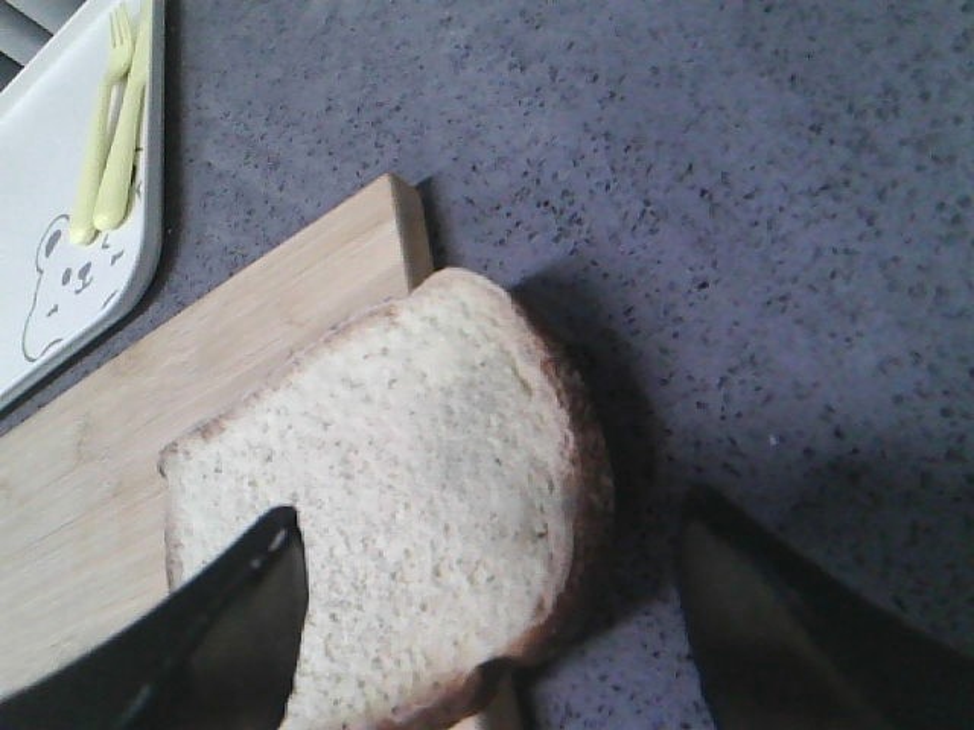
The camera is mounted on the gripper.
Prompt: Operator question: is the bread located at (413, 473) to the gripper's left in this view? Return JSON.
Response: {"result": true}

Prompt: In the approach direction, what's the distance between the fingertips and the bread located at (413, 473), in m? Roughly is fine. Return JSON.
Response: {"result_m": 0.06}

